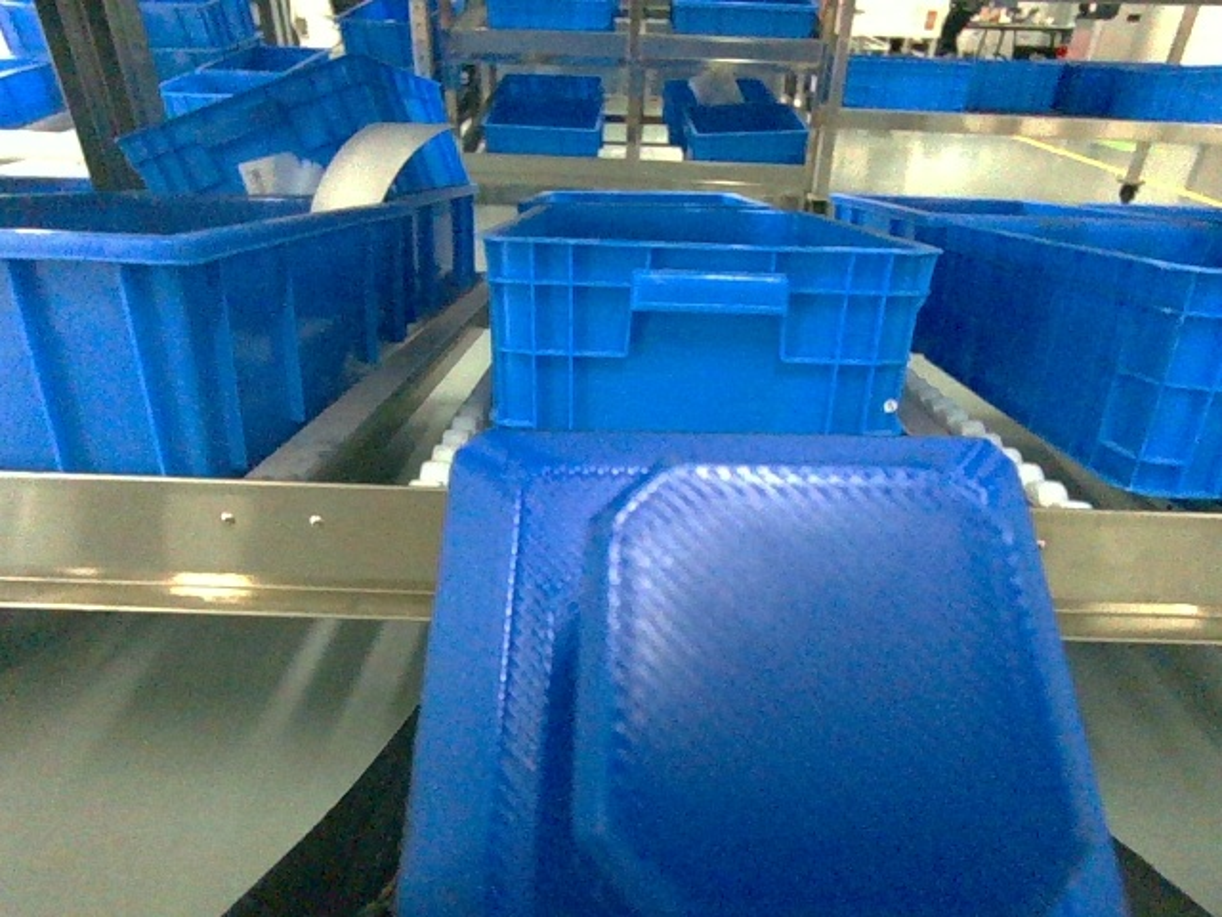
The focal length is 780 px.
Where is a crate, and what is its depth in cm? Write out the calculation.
Location: (701, 319)
Opposite edges: (494, 315), (912, 321)
Span in pixels = √((912 − 494)² + (321 − 315)²) = 418 px
Actual span ≈ 28.8 cm
Distance = focal length × actual span ÷ span in pixels = 780 × 28.8 ÷ 418 = 53.7 cm
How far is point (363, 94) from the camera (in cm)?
89.5
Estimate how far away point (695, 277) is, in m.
0.50
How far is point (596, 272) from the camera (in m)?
0.51
